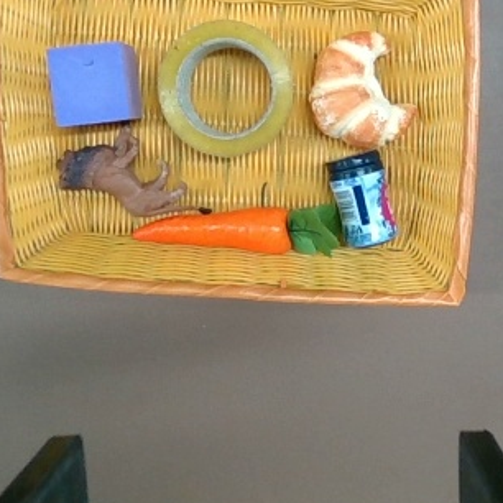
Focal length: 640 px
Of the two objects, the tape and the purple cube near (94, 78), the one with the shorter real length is the purple cube.
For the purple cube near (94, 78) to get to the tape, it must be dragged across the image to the right.
